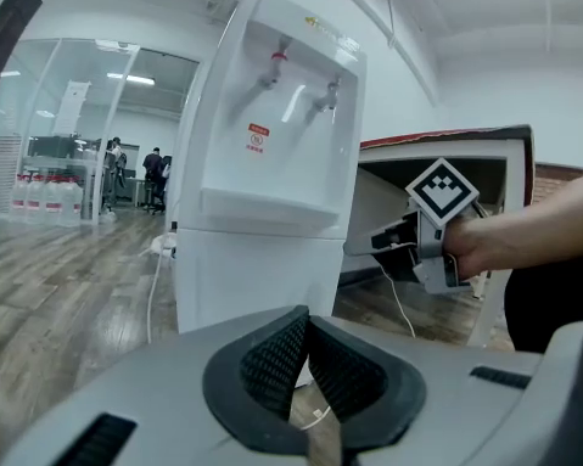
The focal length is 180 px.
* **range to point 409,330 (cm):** 67
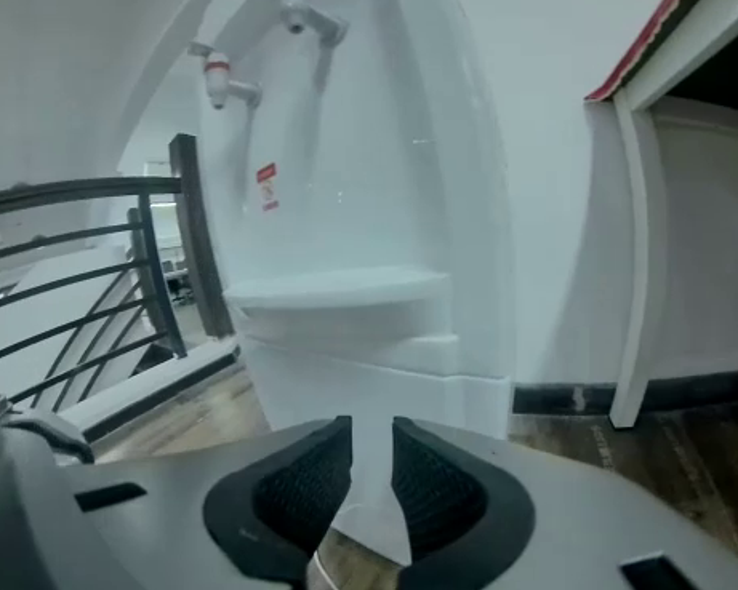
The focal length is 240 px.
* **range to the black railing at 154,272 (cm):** 91
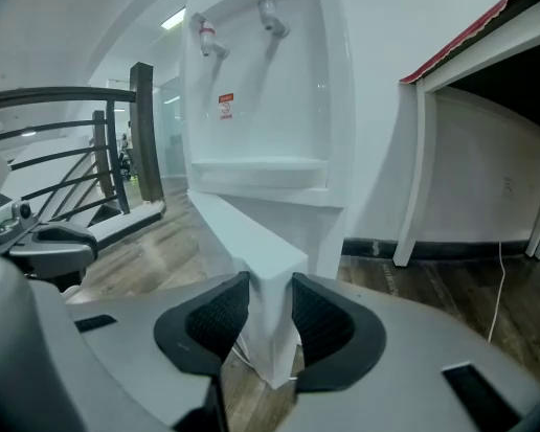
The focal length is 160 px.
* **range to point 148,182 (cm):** 106
